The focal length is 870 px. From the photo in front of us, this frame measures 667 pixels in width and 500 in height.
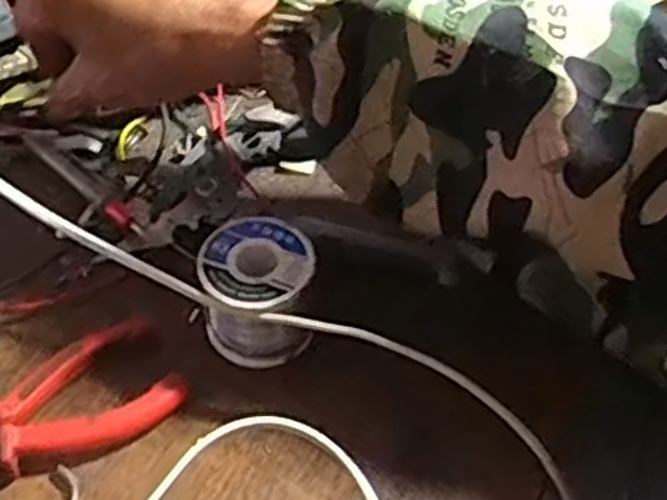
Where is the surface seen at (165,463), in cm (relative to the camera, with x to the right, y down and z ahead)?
(-7.2, 9.2, 38.5)

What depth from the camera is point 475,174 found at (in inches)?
14.29

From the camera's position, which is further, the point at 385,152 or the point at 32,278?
the point at 32,278

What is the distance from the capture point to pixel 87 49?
418 mm

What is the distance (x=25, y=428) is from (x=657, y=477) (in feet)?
3.324

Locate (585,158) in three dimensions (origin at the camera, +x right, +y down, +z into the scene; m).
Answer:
(0.099, -0.036, 0.337)

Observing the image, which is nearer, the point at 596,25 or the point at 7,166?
the point at 596,25

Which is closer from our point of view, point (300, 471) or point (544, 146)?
point (544, 146)

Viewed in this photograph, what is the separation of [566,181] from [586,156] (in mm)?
13

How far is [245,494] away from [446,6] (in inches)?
8.75

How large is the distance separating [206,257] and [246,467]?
0.307 ft

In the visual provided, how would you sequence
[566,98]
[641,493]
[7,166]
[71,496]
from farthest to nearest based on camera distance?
[641,493], [7,166], [71,496], [566,98]

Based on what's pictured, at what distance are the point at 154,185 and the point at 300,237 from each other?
0.363 feet

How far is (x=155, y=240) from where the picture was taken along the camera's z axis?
45.1cm

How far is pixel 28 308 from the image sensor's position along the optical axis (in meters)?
0.430

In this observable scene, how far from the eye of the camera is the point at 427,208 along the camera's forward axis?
0.399 meters

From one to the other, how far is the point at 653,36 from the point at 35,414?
303 mm

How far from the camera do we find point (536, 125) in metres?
0.339

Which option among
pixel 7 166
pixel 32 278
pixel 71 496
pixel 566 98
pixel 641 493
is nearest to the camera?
pixel 566 98

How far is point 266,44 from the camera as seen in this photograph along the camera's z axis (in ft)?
1.223

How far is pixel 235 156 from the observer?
1.560 ft

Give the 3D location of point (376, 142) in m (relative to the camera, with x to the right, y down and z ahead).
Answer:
(0.019, -0.048, 0.383)

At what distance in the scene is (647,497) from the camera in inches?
46.68
